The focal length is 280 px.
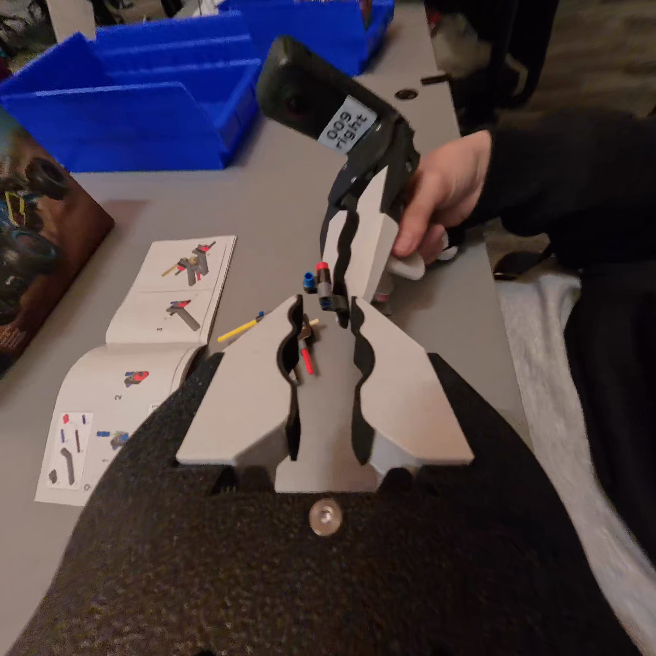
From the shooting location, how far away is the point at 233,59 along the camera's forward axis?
0.429 m

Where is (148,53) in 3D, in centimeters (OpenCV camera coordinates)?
(-28.5, -43.5, 43.6)

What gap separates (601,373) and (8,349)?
520 millimetres

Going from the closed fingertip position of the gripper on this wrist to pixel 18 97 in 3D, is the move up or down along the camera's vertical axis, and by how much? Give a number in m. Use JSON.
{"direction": "up", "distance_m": 0.260}

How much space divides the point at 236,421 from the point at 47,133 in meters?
0.542

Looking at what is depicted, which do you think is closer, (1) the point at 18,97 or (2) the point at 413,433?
(2) the point at 413,433

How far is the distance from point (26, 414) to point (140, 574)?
0.309 meters

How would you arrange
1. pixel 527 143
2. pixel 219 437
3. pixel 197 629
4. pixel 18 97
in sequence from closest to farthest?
pixel 197 629 < pixel 219 437 < pixel 527 143 < pixel 18 97

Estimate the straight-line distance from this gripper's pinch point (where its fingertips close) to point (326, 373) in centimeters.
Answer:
9.1

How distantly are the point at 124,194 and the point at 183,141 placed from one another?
11.7cm

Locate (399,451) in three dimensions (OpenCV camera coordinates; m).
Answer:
(0.017, 0.029, 0.065)

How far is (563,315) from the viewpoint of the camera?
10.62 inches

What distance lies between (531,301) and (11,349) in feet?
1.712

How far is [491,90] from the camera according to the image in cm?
82.7

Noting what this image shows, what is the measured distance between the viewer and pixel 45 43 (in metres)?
3.080

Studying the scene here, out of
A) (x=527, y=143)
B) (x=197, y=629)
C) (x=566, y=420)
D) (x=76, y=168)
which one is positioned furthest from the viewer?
(x=76, y=168)

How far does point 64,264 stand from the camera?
300mm

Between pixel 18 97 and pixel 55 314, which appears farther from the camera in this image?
pixel 18 97

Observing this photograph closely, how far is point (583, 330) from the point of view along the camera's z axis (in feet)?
0.776

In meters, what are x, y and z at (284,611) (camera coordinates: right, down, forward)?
(-0.006, 0.041, 0.040)

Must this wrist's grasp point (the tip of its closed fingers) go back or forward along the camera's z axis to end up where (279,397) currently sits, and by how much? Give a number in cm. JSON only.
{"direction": "back", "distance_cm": 7.4}

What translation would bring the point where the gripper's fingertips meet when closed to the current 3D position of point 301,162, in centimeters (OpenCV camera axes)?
(-3.6, -20.9, 22.0)

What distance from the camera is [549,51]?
191.1 centimetres

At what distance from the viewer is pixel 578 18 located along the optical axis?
2.093 m

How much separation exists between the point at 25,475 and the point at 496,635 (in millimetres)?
324

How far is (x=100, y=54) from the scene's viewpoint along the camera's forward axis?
446 mm

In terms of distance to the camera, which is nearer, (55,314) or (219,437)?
(219,437)
